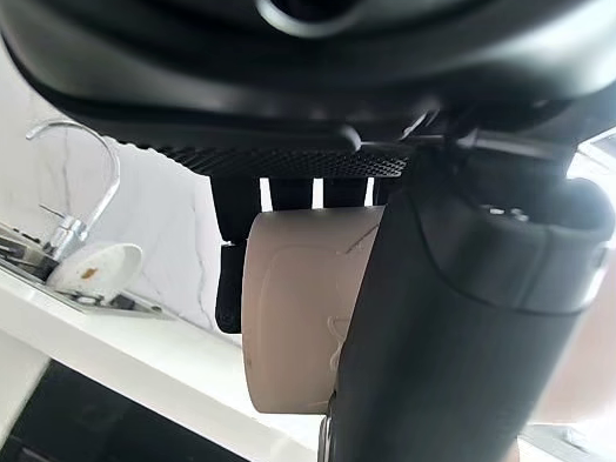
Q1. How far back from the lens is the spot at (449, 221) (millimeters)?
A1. 60 mm.

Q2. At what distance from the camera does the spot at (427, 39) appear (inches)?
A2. 1.8 in.

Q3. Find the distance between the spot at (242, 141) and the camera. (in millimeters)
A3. 65 mm.

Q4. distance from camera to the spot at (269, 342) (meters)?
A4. 0.100 m.

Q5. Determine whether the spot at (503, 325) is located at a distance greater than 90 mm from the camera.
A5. No.

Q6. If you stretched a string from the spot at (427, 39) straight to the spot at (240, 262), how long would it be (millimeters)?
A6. 100 mm.

